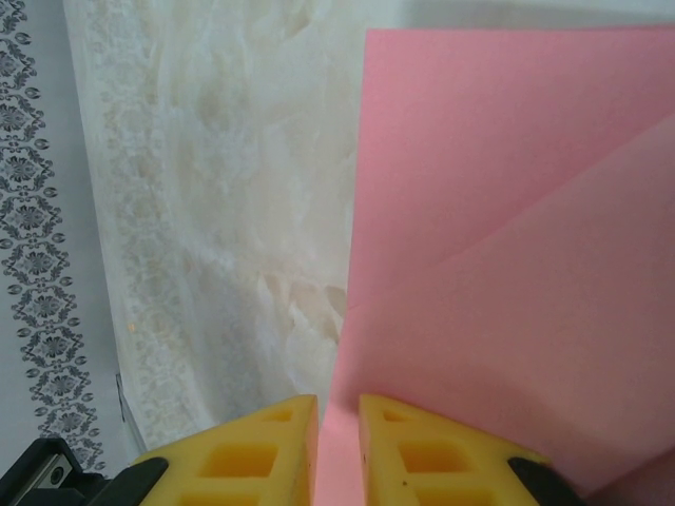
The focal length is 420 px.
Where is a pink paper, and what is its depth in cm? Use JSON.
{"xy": [512, 297], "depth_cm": 6.4}
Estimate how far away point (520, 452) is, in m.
0.07
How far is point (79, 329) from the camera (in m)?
0.56
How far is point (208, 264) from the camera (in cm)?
18.3
